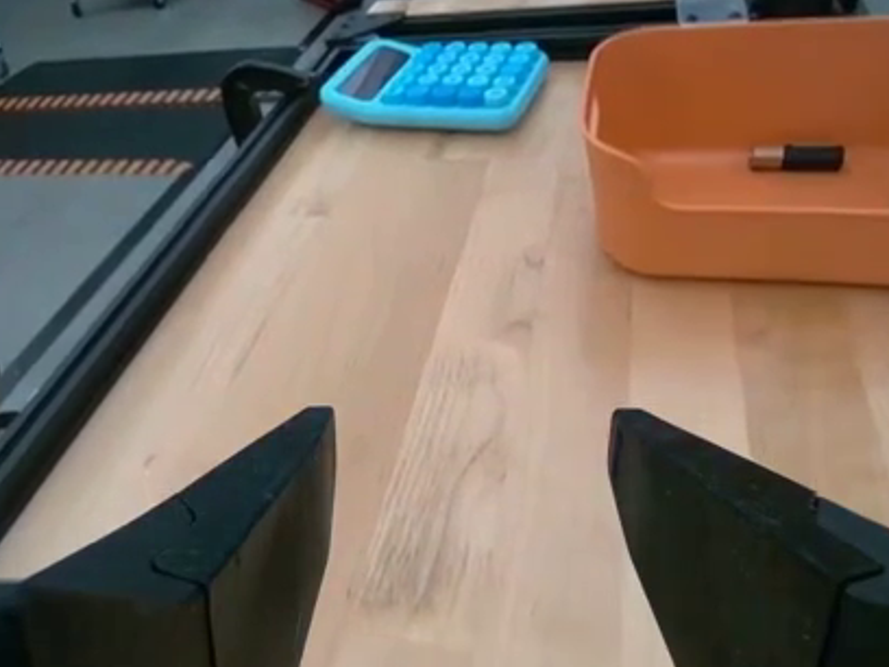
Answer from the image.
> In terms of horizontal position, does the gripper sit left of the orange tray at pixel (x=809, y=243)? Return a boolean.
True
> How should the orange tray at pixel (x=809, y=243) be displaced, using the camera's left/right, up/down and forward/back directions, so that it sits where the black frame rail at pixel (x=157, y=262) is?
Left 12.9 inches; down 0.1 inches; forward 3.7 inches.
